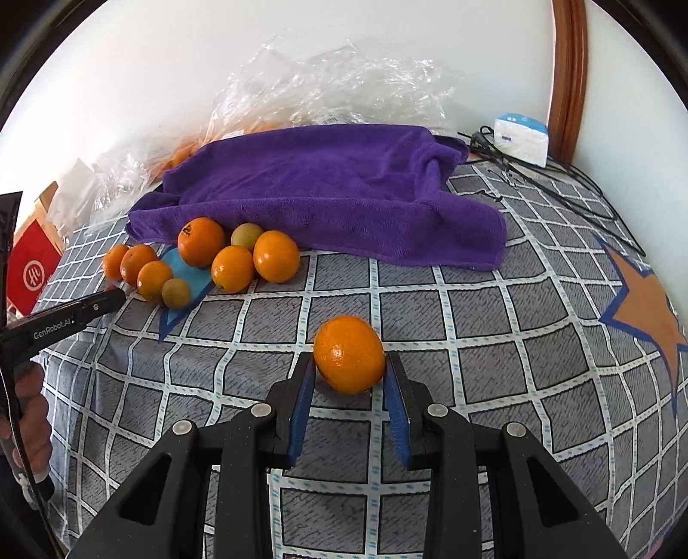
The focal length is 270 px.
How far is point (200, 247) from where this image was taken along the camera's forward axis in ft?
0.581

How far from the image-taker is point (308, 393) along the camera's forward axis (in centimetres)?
9.2

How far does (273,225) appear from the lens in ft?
0.612

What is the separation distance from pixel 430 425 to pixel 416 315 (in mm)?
85

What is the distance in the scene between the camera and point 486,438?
6.2cm

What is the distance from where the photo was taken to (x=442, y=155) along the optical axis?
204 millimetres

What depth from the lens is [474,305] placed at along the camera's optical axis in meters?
0.148

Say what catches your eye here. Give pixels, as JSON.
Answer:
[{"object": "red paper bag", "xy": [34, 267]}]

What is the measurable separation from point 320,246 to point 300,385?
0.122m

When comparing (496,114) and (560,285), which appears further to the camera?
(496,114)

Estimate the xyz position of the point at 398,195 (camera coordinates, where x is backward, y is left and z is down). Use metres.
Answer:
(-0.218, -0.043, -0.085)

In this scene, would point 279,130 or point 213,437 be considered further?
point 279,130

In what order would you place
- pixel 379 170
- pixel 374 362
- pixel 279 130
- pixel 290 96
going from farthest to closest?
pixel 290 96
pixel 279 130
pixel 379 170
pixel 374 362

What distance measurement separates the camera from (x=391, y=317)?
0.150m

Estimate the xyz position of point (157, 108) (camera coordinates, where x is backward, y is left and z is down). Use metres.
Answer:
(-0.361, 0.428, -0.412)

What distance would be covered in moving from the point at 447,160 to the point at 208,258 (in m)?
0.218

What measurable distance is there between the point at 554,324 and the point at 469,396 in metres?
0.073

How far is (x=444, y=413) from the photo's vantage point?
0.071 metres
